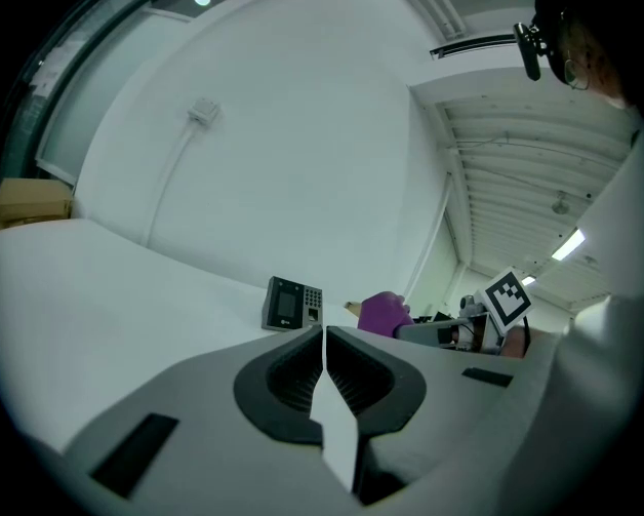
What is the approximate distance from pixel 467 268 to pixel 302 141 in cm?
633.6

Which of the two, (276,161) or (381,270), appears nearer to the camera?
(276,161)

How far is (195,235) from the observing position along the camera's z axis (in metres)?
0.46

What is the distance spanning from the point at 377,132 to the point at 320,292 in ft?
3.18

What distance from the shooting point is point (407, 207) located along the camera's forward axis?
1139 mm

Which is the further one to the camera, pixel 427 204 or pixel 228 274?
pixel 427 204

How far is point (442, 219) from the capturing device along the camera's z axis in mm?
2111

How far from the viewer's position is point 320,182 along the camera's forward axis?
0.67 metres

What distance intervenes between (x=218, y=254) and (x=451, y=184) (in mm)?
2487

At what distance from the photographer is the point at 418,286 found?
2250mm

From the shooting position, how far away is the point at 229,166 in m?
0.46

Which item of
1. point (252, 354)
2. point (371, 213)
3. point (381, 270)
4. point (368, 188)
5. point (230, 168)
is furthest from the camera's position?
point (381, 270)

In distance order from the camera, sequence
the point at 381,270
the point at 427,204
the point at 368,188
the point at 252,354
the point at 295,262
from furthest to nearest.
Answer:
the point at 427,204 > the point at 381,270 > the point at 368,188 > the point at 295,262 > the point at 252,354

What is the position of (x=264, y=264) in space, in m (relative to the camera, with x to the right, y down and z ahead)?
(-0.248, 0.027, 0.639)

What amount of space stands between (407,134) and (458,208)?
1.93 metres

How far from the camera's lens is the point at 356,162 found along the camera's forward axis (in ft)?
2.42

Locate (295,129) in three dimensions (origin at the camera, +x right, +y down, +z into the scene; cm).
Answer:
(-11.0, -53.4, 52.8)

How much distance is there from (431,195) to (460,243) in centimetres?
287.5

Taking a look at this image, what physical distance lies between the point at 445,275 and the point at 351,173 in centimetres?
400.6

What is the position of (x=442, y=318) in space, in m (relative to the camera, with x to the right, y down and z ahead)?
(2.673, 1.361, 2.809)

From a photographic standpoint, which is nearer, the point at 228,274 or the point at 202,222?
the point at 202,222

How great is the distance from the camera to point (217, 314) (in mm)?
305

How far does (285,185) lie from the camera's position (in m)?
0.59
